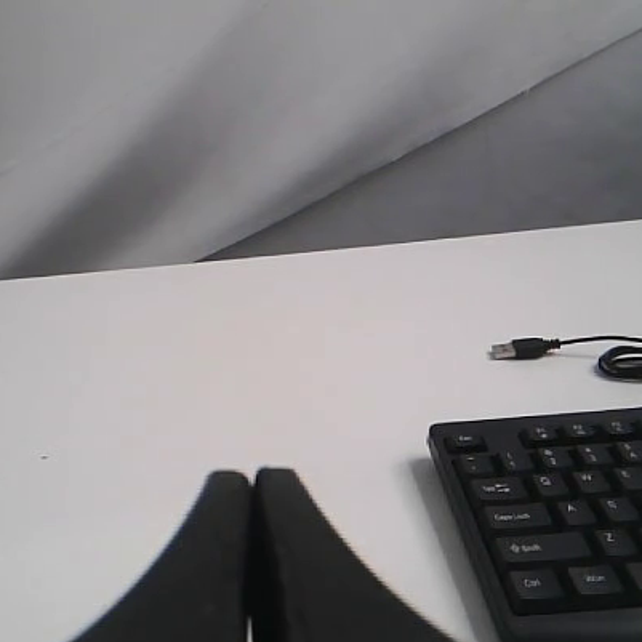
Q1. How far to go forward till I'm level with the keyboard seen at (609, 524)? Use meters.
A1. 0.207m

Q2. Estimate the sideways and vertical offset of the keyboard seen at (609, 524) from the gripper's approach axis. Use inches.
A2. right 6.4in, then down 5.0in

